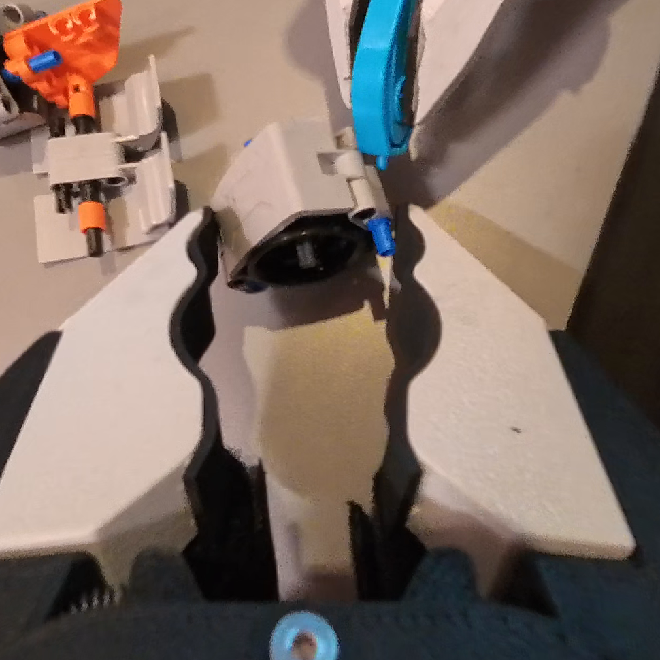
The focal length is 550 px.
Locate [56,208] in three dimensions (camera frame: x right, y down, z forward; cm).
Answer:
(-8.9, -4.0, 17.0)

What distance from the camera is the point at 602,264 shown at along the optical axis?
0.511 ft

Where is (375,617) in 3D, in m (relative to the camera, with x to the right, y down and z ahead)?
(0.004, 0.026, 0.055)

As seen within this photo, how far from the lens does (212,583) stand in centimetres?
15.8

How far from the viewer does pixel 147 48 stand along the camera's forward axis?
0.18 meters

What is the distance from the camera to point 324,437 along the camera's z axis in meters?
0.16

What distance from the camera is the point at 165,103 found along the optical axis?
177 millimetres

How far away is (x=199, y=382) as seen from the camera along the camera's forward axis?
0.272 feet

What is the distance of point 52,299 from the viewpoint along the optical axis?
17.0cm

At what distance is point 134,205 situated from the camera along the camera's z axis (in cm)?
17.1

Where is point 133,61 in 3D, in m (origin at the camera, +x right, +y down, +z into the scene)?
(-0.070, -0.095, 0.180)

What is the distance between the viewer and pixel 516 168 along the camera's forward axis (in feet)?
0.56
